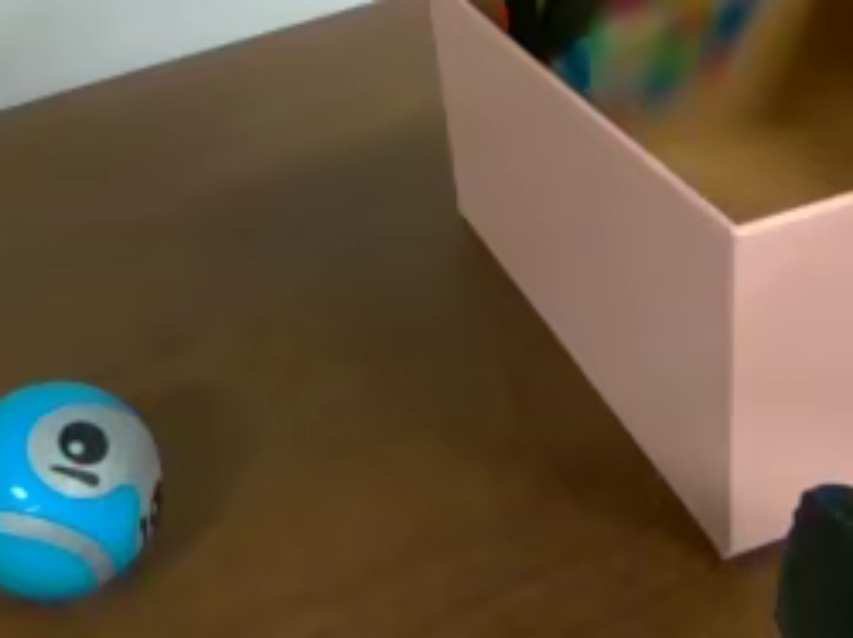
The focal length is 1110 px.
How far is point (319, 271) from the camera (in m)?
0.431
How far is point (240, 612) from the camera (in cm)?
30.1
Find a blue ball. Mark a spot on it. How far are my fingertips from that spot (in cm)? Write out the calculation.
Where the fingertips would meet: at (255, 552), depth ≈ 9.5 cm
Blue ball: at (52, 465), depth ≈ 28.7 cm
Ahead = object depth − fingertip depth = 28.7 − 9.5 = 19.2 cm
Right of the fingertips ≈ -5.4 cm
Down from the fingertips ≈ 4.6 cm
Total distance = √(ahead² + right² + down²) = √(19.2² + (-5.4)² + 4.6²) = 20.5 cm
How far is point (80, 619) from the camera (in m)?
0.310
